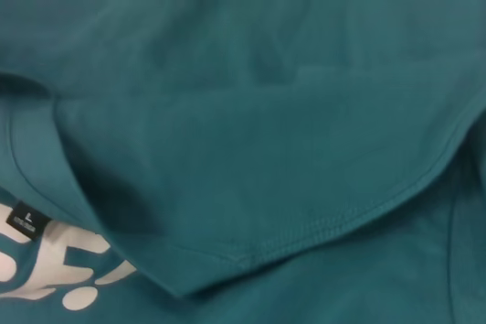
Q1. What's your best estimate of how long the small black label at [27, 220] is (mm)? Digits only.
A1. 18

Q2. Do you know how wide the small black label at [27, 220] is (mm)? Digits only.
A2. 13

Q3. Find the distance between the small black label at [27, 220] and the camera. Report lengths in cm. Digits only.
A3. 27.1

